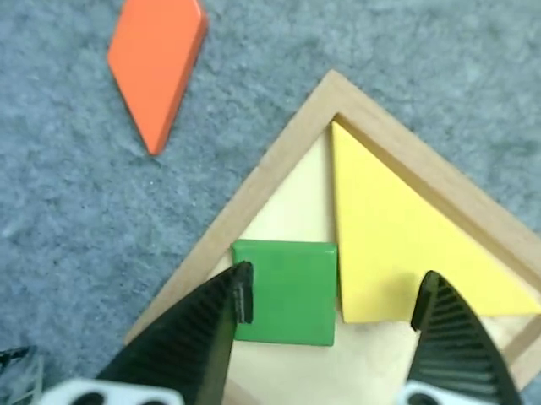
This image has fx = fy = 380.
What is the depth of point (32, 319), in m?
0.15
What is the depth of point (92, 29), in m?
0.13
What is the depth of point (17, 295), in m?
0.15
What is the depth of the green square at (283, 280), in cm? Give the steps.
True size: about 3.6 cm
Edge pixels: (281, 342), (285, 241)
Size in the image = sqrt((285 - 281)^2 + (342 - 241)^2) = 101 px
Depth = focal length * true size / size in the image = 380 * 3.6 / 101 = 13.5 cm
